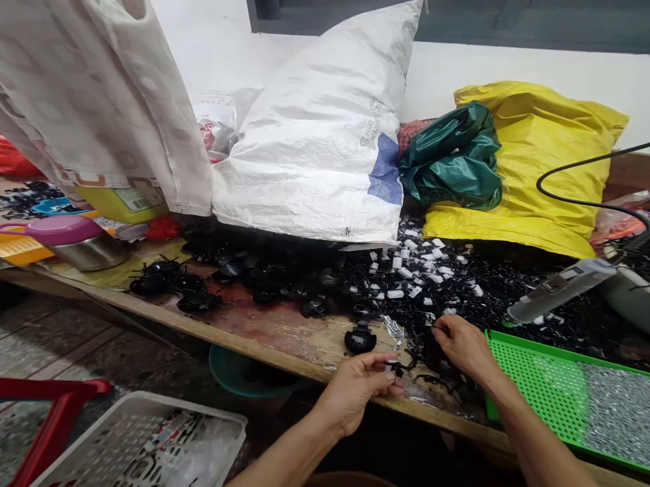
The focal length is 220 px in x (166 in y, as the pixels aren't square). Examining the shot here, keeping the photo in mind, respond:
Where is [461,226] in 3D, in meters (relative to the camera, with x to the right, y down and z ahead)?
(0.311, -0.050, 0.441)

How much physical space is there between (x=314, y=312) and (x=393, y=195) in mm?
350

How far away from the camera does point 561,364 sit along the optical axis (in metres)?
0.289

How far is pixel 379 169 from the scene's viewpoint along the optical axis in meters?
0.453

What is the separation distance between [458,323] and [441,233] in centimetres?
27.0

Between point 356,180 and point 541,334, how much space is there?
1.678ft

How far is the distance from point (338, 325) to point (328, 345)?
0.044 m

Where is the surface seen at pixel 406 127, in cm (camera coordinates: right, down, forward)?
(21.7, -40.3, 52.8)

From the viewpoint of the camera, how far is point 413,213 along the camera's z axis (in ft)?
2.100

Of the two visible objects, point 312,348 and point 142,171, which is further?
point 142,171

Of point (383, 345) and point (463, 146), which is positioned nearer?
point (383, 345)

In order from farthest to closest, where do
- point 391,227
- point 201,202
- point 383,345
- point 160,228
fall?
1. point 160,228
2. point 201,202
3. point 391,227
4. point 383,345

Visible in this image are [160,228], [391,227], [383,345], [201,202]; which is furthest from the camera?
[160,228]

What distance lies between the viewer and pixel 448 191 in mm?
474

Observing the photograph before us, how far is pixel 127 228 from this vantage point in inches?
22.41

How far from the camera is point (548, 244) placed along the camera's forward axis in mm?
346

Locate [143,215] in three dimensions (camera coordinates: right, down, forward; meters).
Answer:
(-0.330, -0.070, 0.465)

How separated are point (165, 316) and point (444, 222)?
0.598 meters

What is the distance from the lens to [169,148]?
37.3 centimetres

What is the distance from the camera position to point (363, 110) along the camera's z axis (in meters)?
0.465

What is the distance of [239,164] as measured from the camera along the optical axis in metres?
0.442

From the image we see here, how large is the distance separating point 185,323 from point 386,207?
0.436 meters

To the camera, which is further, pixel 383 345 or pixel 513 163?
pixel 513 163
